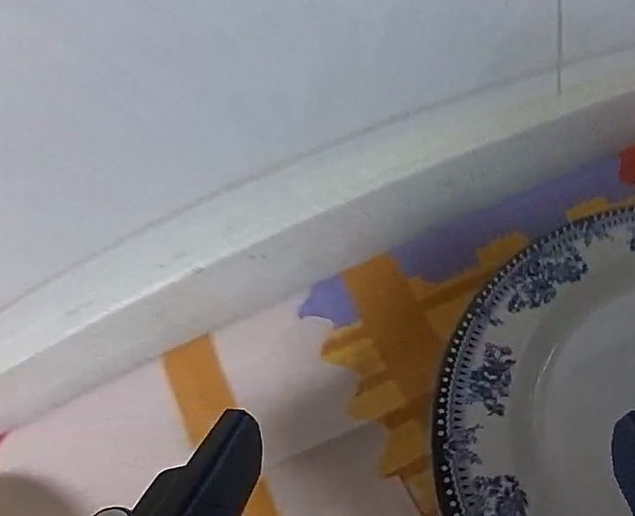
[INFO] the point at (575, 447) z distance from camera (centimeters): 15
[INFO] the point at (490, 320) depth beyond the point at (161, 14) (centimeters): 3
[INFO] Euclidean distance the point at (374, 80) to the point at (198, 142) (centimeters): 8
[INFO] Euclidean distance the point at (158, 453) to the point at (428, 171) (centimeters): 17
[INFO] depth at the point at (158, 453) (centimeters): 20
